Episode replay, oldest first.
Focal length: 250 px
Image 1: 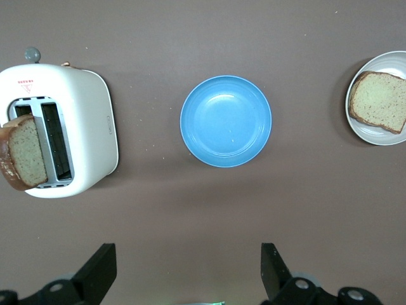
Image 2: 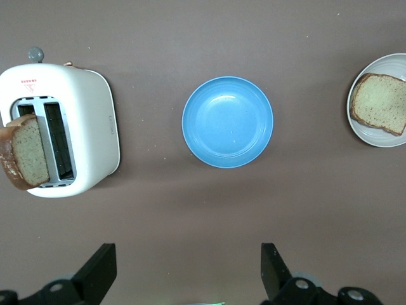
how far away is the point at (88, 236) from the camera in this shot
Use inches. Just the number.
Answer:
24.1
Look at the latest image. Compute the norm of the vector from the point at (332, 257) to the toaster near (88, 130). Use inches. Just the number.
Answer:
25.5
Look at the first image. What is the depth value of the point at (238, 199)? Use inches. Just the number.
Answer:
23.5
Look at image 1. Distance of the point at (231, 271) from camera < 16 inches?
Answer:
No
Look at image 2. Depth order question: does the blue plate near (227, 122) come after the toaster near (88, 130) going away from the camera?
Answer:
Yes
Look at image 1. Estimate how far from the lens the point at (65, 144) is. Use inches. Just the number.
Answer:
15.7
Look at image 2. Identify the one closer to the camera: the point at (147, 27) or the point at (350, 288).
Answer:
point at (350, 288)
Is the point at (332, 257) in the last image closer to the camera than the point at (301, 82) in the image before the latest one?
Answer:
No
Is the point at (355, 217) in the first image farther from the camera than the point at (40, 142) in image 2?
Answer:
Yes
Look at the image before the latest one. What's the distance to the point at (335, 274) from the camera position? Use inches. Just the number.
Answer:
25.4
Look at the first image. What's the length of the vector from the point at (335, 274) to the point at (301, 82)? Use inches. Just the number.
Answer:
20.0
